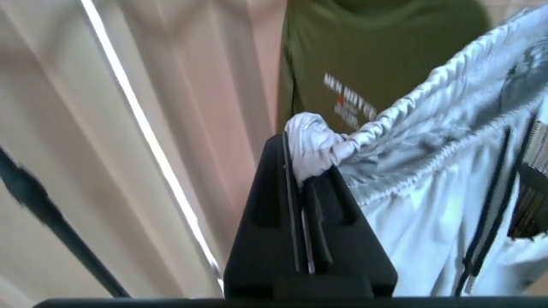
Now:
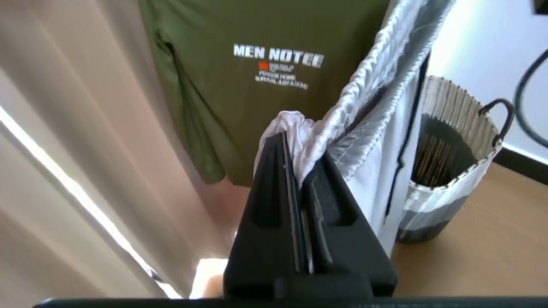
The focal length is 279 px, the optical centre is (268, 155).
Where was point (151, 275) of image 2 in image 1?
[212, 267]
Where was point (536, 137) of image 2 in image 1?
out of view
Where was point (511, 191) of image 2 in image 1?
out of view
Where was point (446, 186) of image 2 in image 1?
[531, 241]
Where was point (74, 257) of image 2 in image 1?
[160, 240]
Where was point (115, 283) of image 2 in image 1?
[185, 271]
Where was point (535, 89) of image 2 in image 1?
out of view
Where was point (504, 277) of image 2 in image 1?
out of view
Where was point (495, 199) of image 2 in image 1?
out of view
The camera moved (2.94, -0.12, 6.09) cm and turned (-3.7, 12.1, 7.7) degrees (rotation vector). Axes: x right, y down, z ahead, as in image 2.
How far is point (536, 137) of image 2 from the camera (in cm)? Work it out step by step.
Same point in image 1: out of view, so can't triangulate
Depth by eye: about 108.9 cm
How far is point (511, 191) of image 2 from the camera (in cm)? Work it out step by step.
Same point in image 1: out of view, so can't triangulate
Depth by eye: about 113.6 cm
